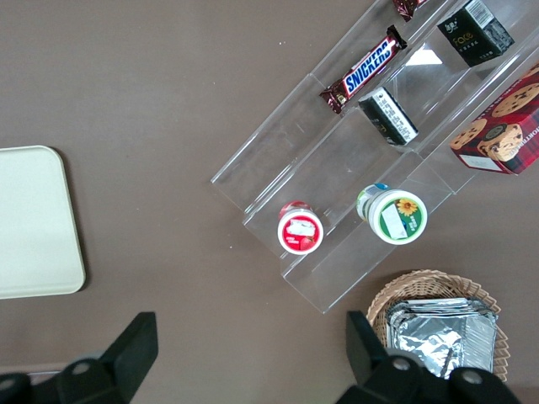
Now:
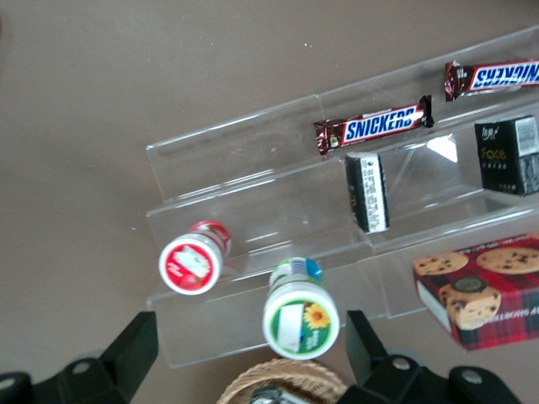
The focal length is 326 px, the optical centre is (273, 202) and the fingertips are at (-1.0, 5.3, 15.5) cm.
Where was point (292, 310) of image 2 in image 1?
[388, 211]
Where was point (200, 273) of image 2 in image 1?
[309, 233]
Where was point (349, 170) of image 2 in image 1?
[367, 110]
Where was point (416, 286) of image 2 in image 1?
[460, 158]
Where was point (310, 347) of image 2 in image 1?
[414, 228]
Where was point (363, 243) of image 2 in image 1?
[406, 153]
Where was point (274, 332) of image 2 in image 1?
[386, 231]
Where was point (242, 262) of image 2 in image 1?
[325, 221]
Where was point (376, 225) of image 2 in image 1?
[408, 135]
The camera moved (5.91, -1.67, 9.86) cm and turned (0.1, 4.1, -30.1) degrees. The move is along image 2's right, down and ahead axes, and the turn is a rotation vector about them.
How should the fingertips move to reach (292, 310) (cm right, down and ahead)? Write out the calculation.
In image 1: (388, 211)
Lens distortion: small
Corrected for the turn = (388, 211) rotated by (-0.1, -4.1, 30.1) degrees = (344, 261)
Parallax in x = 344 - 292 = 52 px
Pixels from centre = 344 - 273 = 71 px
Depth = (focal length × move right - pixels from centre × move ahead) / parallax = (326 × 5.91 - 71 × 9.86) / 52 = (1926.66 - 700.06) / 52 = 1226.6 / 52 = 23.6 cm
Right of the camera = (x - centre x) × depth / focal length = (292 - 273) × 23.6 / 326 = 1.4 cm
Down from the camera = (y - centre y) × depth / focal length = (310 - 202) × 23.6 / 326 = 7.8 cm
From the fingertips = (right, down, depth) - fingertips = (1.4, 7.8, 23.6) - (-1.0, 5.3, 15.5) = (2.4, 2.5, 8.1) cm
Would closing now pinch that exact spot? no
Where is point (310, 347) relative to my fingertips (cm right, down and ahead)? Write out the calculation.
In image 1: (414, 228)
Lens distortion: small
Corrected for the turn = (414, 228) rotated by (-0.1, -4.1, 30.1) degrees = (357, 288)
Parallax in y = 288 - 347 = -59 px
Pixels from centre = 288 - 202 = 86 px
Depth = (focal length × move down - pixels from centre × move ahead) / parallax = (326 × (-1.67) - 86 × 9.86) / (-59) = (-544.42 - 847.96) / (-59) = -1392.38 / (-59) = 23.6 cm
Right of the camera = (x - centre x) × depth / focal length = (310 - 273) × 23.6 / 326 = 2.7 cm
Down from the camera = (y - centre y) × depth / focal length = (347 - 202) × 23.6 / 326 = 10.5 cm
From the fingertips = (right, down, depth) - fingertips = (2.7, 10.5, 23.6) - (-1.0, 5.3, 15.5) = (3.7, 5.2, 8.1) cm
Would closing now pinch that exact spot? no
